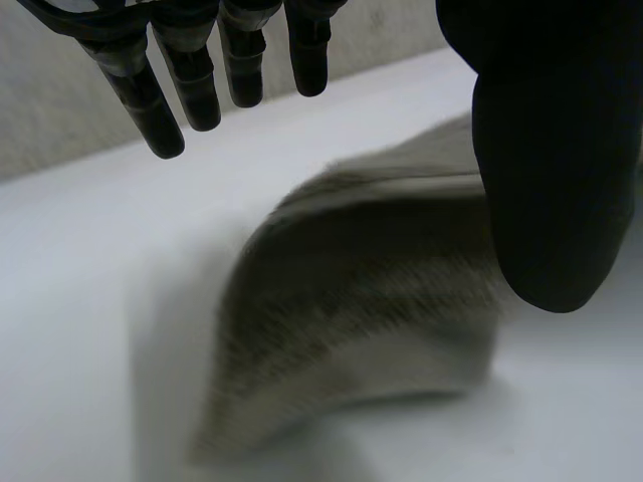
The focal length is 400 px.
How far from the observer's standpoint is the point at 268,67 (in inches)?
23.06

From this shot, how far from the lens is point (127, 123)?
52.4 centimetres
